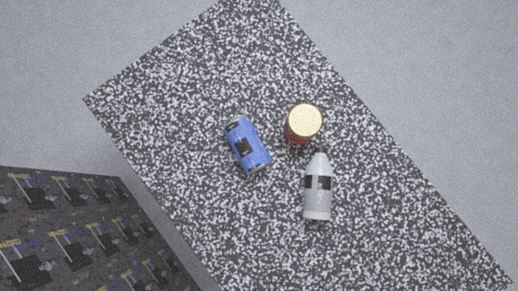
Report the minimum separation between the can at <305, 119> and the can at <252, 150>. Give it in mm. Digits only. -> 56
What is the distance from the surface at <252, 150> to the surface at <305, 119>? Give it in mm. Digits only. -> 133
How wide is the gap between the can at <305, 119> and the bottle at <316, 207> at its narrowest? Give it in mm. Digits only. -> 18
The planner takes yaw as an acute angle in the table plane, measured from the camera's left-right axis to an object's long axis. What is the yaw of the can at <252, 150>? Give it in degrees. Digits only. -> 62
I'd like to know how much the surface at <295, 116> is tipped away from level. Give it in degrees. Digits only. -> 1
